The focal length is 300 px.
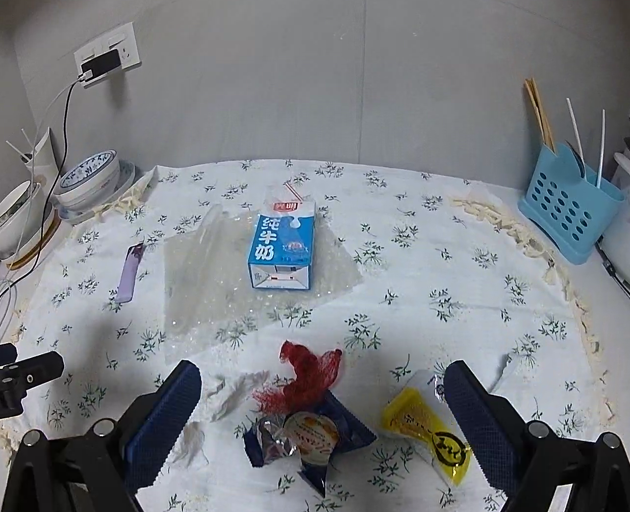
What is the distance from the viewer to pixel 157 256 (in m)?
0.380

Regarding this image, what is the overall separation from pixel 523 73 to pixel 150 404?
559 millimetres

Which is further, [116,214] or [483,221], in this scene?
[116,214]

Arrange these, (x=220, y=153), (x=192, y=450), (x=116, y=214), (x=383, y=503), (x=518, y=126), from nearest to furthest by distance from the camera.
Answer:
(x=383, y=503)
(x=192, y=450)
(x=518, y=126)
(x=116, y=214)
(x=220, y=153)

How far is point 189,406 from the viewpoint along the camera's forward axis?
0.092 metres

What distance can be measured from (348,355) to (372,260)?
12.7cm

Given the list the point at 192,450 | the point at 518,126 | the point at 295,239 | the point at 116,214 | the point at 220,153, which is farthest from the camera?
the point at 220,153

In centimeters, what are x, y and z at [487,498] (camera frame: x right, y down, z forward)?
(14.8, 20.3, 16.3)

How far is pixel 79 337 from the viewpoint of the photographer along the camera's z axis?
29.2 centimetres

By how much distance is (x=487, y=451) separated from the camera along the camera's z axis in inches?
2.49

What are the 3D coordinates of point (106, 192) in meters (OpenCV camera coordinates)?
(-0.391, -0.127, 0.462)

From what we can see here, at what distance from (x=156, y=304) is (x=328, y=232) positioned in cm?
23.8

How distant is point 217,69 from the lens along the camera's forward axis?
41.1cm

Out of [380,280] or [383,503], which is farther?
[380,280]

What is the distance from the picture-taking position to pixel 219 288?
1.104ft

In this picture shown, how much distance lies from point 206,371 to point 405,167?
1.450 ft

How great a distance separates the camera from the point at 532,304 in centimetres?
29.9

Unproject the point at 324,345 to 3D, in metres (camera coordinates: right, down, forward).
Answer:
(0.009, 0.086, 0.284)

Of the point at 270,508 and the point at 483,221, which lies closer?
the point at 270,508

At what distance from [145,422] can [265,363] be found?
0.215 metres

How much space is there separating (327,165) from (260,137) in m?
0.129

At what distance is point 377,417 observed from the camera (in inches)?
9.11

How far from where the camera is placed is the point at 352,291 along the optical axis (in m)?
0.328
